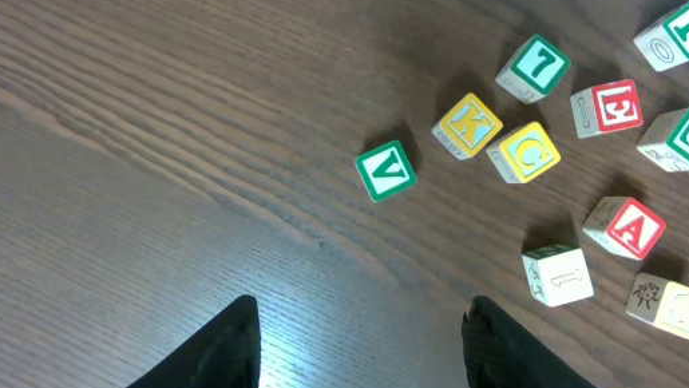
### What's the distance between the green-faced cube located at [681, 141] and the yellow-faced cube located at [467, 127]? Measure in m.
Best guess: 0.137m.

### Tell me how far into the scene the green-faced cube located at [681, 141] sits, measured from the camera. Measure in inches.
I'd say 10.7in.

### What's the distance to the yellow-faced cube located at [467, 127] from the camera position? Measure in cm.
27.1cm from the camera.

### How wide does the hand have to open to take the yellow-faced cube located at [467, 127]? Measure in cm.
I'd say 3.4cm.

